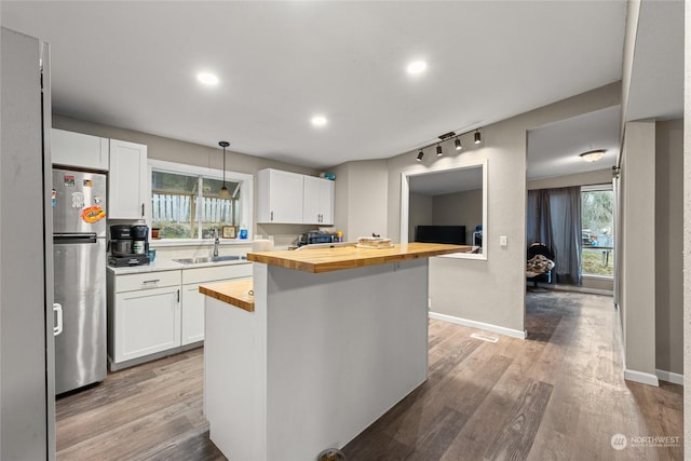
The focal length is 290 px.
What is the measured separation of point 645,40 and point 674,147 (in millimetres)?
1607

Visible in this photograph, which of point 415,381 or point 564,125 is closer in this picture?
point 415,381

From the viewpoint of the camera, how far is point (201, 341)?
10.1 ft

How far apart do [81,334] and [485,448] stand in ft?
9.86

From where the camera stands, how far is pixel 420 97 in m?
2.73

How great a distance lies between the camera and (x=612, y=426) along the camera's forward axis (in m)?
1.87

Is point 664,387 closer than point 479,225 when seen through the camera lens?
Yes

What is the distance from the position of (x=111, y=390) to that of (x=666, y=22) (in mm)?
4029

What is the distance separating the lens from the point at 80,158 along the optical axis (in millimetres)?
2588

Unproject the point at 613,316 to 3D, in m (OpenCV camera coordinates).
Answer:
(3.91, 1.26, 4.24)

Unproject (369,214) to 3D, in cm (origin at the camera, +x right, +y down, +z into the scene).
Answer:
(41, -27, 486)

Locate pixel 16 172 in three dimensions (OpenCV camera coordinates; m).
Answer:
(-0.81, -0.14, 0.71)

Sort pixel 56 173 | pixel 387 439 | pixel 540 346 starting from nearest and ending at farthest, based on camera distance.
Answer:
pixel 387 439 < pixel 56 173 < pixel 540 346

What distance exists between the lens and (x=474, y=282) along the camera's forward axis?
3744 millimetres

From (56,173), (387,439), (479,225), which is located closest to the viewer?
(387,439)

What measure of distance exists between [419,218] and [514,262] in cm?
341

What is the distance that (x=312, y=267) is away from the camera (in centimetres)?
105

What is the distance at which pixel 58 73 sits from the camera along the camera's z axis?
2145mm

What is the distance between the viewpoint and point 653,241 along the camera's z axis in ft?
7.71

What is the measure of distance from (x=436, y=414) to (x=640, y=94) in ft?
8.50

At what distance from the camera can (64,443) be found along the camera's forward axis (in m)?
1.70

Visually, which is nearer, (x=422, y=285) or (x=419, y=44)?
(x=419, y=44)

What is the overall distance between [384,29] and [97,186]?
2.55m
